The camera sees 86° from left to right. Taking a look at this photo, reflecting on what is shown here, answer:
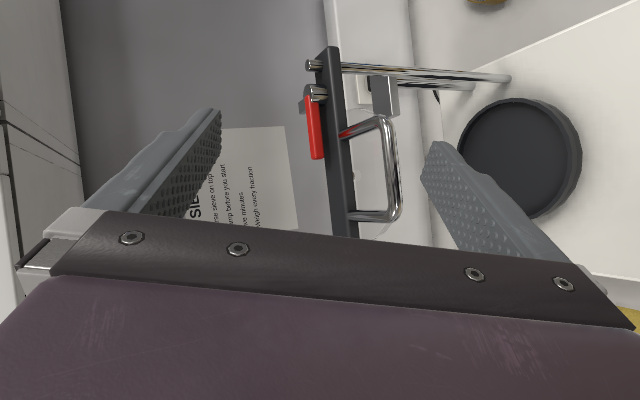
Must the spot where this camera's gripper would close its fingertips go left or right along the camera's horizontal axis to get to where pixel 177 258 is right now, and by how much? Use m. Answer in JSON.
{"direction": "left", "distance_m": 0.030}

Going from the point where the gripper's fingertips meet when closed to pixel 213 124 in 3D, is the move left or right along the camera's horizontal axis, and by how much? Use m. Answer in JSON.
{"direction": "left", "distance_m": 0.053}

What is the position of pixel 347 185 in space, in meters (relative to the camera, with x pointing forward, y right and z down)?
(0.339, 0.027, -0.014)

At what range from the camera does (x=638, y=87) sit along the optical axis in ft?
1.163

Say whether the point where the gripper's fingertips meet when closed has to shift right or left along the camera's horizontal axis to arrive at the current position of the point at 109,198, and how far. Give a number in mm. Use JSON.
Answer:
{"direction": "left", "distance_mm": 61}

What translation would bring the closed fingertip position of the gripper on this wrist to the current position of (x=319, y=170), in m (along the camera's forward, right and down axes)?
(0.541, -0.004, -0.034)

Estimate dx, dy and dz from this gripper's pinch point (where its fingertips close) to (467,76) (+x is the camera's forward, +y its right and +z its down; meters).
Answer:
(0.252, 0.185, -0.129)

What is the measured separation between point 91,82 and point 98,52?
0.052 metres

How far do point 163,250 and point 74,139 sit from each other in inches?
22.83

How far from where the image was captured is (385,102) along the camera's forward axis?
1.427 ft

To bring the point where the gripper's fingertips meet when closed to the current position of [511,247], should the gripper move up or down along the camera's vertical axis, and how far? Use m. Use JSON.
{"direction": "down", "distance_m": 0.044}

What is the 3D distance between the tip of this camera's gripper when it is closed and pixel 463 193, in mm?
74

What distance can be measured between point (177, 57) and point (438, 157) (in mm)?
586

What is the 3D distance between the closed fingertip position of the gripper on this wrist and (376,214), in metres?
0.126

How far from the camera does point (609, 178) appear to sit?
38.6cm

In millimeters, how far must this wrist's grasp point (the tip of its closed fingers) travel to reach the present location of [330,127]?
168

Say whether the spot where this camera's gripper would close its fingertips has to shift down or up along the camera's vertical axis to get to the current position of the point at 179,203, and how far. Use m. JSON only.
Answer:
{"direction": "down", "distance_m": 0.030}

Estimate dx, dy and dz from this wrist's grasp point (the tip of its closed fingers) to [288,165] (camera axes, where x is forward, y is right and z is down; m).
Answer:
(0.510, -0.067, -0.041)

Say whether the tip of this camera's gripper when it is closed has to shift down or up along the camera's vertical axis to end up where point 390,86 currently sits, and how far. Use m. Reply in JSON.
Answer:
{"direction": "up", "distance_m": 0.113}

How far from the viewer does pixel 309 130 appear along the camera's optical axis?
342mm
